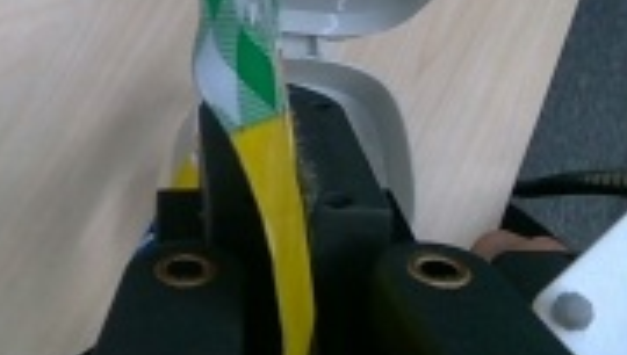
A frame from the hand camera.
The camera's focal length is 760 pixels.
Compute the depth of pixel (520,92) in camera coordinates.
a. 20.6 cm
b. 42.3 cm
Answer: b
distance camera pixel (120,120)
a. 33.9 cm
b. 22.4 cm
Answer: a
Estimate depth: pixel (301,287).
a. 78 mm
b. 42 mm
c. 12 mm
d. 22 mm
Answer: a
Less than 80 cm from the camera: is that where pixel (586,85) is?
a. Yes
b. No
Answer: b
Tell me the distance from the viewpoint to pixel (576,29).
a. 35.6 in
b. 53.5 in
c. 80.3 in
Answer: b
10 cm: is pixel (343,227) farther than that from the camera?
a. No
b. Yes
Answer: a
